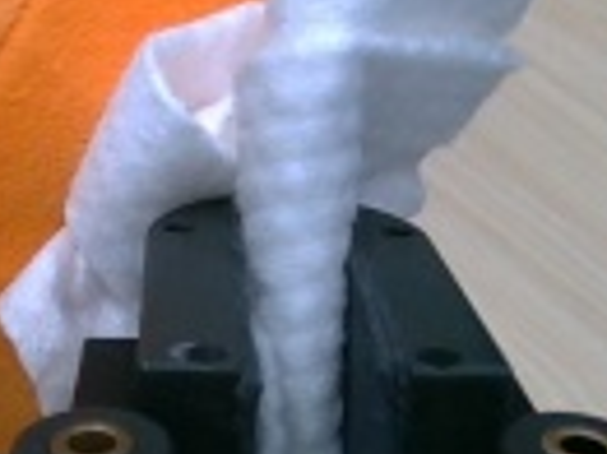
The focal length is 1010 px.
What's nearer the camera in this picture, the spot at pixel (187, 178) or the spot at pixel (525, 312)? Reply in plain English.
From the camera's viewpoint, the closer of the spot at pixel (187, 178) and the spot at pixel (525, 312) is the spot at pixel (187, 178).
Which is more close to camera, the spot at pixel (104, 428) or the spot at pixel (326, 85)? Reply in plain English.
In the comparison between the spot at pixel (104, 428) and the spot at pixel (326, 85), the closer to the camera is the spot at pixel (104, 428).
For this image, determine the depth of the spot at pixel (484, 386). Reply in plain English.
The depth of the spot at pixel (484, 386) is 0.075 meters.
